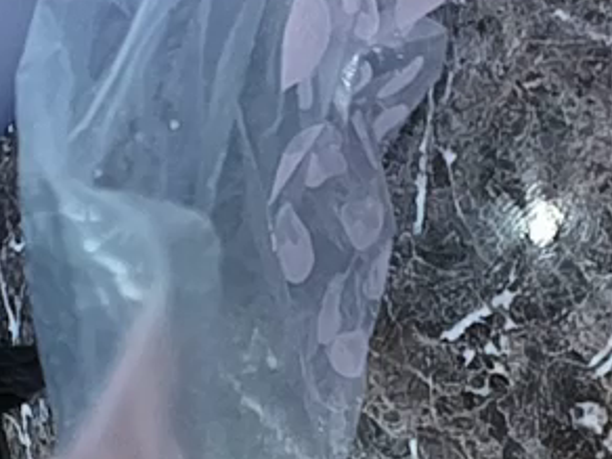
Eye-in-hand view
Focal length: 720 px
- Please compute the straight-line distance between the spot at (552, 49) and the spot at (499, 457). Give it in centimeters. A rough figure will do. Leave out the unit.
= 19
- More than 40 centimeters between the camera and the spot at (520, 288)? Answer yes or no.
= no
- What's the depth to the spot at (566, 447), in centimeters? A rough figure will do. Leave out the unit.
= 28
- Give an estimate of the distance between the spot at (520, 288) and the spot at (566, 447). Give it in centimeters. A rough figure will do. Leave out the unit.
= 7
